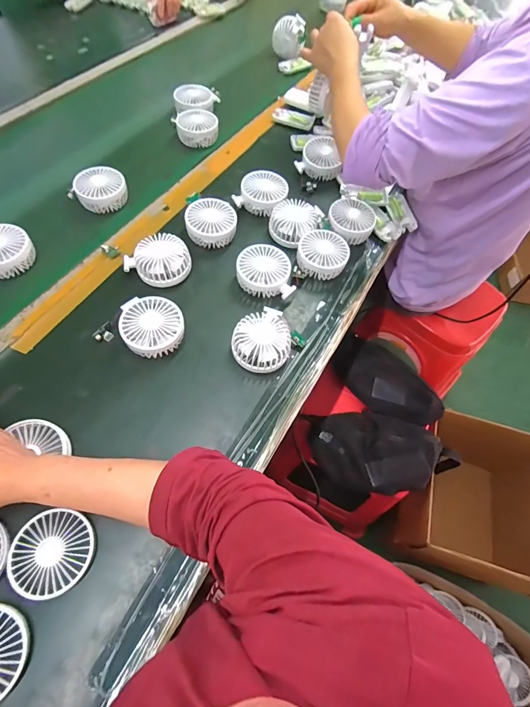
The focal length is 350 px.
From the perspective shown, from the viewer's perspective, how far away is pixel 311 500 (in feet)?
3.147

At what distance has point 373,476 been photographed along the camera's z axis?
0.679 meters

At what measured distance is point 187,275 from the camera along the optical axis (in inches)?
23.48

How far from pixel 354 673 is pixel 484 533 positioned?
1.247m

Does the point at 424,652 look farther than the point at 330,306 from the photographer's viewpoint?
No

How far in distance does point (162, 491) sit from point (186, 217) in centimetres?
45.2

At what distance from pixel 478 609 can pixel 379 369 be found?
64.5 cm

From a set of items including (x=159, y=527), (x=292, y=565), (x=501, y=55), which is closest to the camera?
(x=292, y=565)

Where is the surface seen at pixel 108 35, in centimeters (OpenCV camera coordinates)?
(-45.8, -93.1, 103.1)

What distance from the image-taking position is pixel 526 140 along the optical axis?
1.640 feet

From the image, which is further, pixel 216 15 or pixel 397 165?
pixel 216 15

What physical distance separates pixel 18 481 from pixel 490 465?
1298mm

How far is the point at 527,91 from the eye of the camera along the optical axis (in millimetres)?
442

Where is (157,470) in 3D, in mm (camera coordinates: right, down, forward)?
(-120, 130, 393)

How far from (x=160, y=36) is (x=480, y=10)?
3.781 feet

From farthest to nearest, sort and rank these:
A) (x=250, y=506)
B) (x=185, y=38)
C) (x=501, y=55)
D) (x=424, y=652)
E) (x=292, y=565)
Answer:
(x=185, y=38) > (x=501, y=55) > (x=250, y=506) > (x=292, y=565) > (x=424, y=652)

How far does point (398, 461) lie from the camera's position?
2.247 feet

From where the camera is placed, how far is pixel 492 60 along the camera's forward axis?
462mm

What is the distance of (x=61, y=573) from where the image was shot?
387 millimetres

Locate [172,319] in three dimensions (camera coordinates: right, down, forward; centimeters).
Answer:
(-13.7, -5.0, 51.8)

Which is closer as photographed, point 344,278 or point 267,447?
point 267,447

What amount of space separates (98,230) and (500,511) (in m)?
1.332

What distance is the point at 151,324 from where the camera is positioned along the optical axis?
1.673 ft
